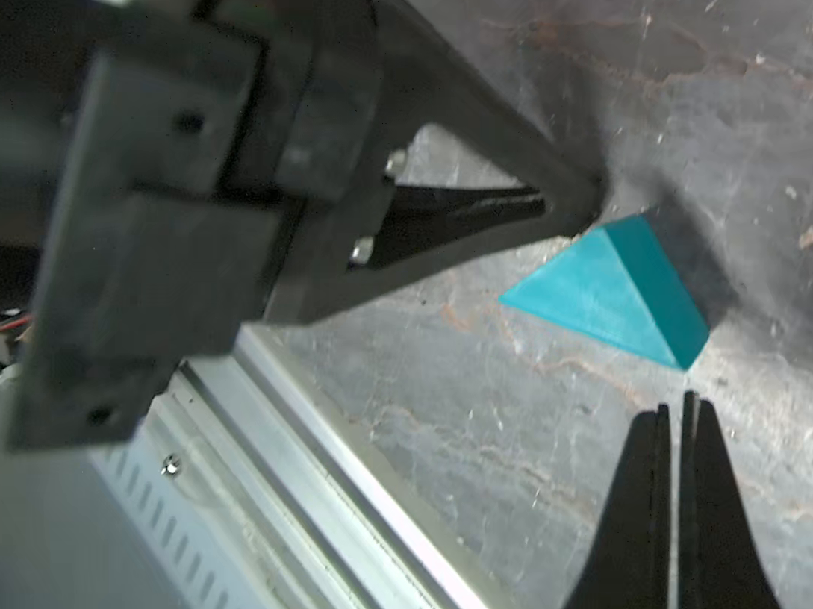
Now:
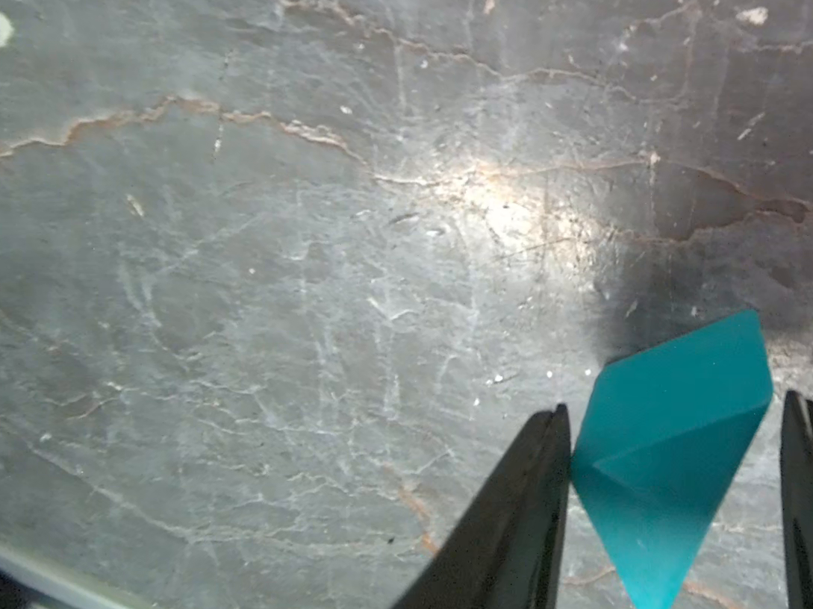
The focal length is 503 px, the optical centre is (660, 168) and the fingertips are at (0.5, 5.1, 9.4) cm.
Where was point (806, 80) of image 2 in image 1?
out of view
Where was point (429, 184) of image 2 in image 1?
[509, 28]
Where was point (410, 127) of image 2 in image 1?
out of view
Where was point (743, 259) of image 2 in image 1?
[699, 100]
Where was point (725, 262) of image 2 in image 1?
[686, 101]
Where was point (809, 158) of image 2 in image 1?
[753, 26]
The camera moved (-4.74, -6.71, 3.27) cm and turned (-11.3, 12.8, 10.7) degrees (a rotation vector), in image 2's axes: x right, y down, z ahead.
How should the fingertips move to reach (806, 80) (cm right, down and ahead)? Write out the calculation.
Match in image 1: out of view, so can't triangulate
Estimated depth: about 10.4 cm
Right of the camera = (x - centre x) * depth / focal length = (806 - 660) * 10.4 / 503 = 3.0 cm
Down from the camera = (y - centre y) * depth / focal length = (80 - 168) * 10.4 / 503 = -1.8 cm
From the fingertips = (right, down, depth) - fingertips = (3.0, -1.8, 10.4) - (0.5, 5.1, 9.4) = (2.5, -6.9, 1.0) cm
If I closed now, would that point be between the fingertips? no
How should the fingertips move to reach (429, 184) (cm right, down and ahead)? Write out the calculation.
Match in image 1: (509, 28)
Lens distortion: small
Without the rotation = (509, 28) rotated by (11.3, -12.8, -10.7) degrees = (317, -60)
Shift in y = -60 - 184 = -244 px
Pixels from centre = -60 - 168 = -228 px
Depth = (focal length * move down - pixels from centre * move ahead) / shift = (503 * (-6.71) - (-228) * 3.27) / (-244) = (-3375.13 - (-745.56)) / (-244) = -2629.57 / (-244) = 10.8 cm
Right of the camera = (x - centre x) * depth / focal length = (429 - 660) * 10.8 / 503 = -5.0 cm
Down from the camera = (y - centre y) * depth / focal length = (184 - 168) * 10.8 / 503 = 0.3 cm
From the fingertips = (right, down, depth) - fingertips = (-5.0, 0.3, 10.8) - (0.5, 5.1, 9.4) = (-5.5, -4.8, 1.4) cm
If I closed now, would that point be between the fingertips? no
